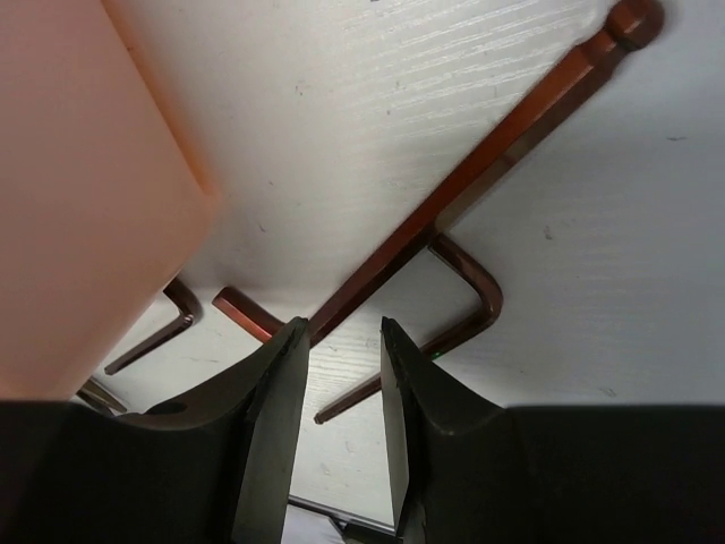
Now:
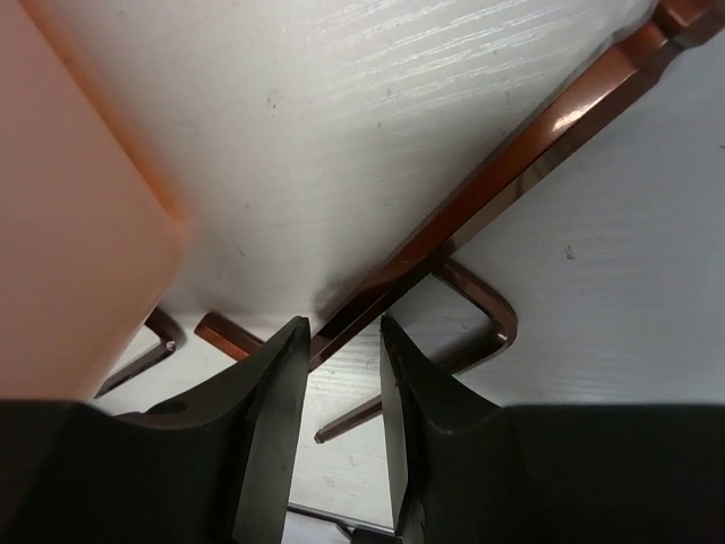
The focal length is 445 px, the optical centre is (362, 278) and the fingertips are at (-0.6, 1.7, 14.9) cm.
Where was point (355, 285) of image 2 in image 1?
[359, 259]
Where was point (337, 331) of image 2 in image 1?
[338, 305]
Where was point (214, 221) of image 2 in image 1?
[240, 197]
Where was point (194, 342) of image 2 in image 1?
[210, 317]
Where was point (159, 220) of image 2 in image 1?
[192, 196]
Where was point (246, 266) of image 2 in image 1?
[264, 241]
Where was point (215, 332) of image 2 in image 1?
[231, 304]
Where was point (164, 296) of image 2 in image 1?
[183, 271]
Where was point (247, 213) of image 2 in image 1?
[270, 190]
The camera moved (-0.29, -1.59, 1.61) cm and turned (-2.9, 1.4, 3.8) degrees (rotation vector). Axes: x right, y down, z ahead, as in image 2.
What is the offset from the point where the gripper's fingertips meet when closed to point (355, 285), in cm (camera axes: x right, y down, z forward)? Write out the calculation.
Same point in image 1: (359, 259)
Lens distortion: small
Without the rotation = (359, 259) rotated by (2.9, -1.4, -3.8) degrees = (346, 237)
Disparity in y = 237 − 285 = -48 px
Pixels from centre = 237 − 278 = -41 px
Depth = (focal length × move down − pixels from centre × move ahead) / disparity = (445 × (-1.59) − (-41) × 1.61) / (-48) = (-707.55 − (-66.01)) / (-48) = -641.54 / (-48) = 13.4 cm
Right of the camera = (x − centre x) × depth / focal length = (355 − 362) × 13.4 / 445 = -0.2 cm
Down from the camera = (y − centre y) × depth / focal length = (285 − 278) × 13.4 / 445 = 0.2 cm
From the fingertips = (right, down, depth) − fingertips = (-0.2, 0.2, 13.4) − (-0.6, 1.7, 14.9) = (0.4, -1.5, -1.5) cm
Is that point where the fingertips would close? no
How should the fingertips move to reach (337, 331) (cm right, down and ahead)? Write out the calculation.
Same point in image 1: (338, 305)
Lens distortion: small
Without the rotation = (338, 305) rotated by (2.9, -1.4, -3.8) degrees = (328, 284)
Disparity in y = 284 − 331 = -47 px
Pixels from centre = 284 − 278 = 6 px
Depth = (focal length × move down − pixels from centre × move ahead) / disparity = (445 × (-1.59) − 6 × 1.61) / (-47) = (-707.55 − 9.66) / (-47) = -717.21 / (-47) = 15.3 cm
Right of the camera = (x − centre x) × depth / focal length = (337 − 362) × 15.3 / 445 = -0.9 cm
Down from the camera = (y − centre y) × depth / focal length = (331 − 278) × 15.3 / 445 = 1.8 cm
From the fingertips = (right, down, depth) − fingertips = (-0.9, 1.8, 15.3) − (-0.6, 1.7, 14.9) = (-0.3, 0.1, 0.4) cm
Is that point where the fingertips would close? yes
